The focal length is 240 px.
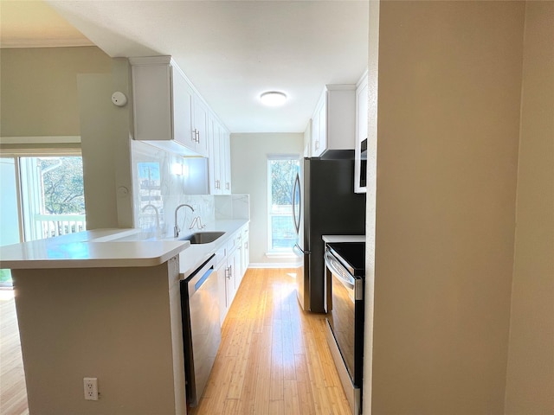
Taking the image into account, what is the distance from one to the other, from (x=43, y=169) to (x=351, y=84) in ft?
12.4

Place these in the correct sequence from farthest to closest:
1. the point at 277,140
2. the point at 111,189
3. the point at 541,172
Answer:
the point at 277,140
the point at 111,189
the point at 541,172

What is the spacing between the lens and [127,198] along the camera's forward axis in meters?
1.89

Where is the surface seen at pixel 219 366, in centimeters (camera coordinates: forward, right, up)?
(186, -45, -124)

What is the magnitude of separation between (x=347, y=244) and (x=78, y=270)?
71.4 inches

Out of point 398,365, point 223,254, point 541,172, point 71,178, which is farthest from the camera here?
point 71,178

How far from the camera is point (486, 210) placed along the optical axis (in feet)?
3.56

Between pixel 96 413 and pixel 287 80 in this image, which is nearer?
pixel 96 413

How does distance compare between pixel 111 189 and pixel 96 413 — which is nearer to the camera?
pixel 96 413

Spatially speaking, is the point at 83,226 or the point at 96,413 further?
the point at 83,226

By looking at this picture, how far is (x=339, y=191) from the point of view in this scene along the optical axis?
2527 millimetres

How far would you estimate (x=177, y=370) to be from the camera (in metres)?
1.25

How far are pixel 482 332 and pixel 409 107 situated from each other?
1109 millimetres

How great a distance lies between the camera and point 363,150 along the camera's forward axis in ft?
6.79

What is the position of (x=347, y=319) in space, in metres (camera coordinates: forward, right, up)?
(1.45, 0.43, -0.68)

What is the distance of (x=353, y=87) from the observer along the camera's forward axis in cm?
229

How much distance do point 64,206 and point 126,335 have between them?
2926 mm

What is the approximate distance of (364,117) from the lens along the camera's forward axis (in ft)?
6.93

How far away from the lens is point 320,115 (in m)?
2.66

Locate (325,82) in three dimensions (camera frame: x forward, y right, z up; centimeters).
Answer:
(223, 46, 117)

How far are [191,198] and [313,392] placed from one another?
95.8 inches

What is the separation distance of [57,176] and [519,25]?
4330mm

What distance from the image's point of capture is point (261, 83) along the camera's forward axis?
224 centimetres
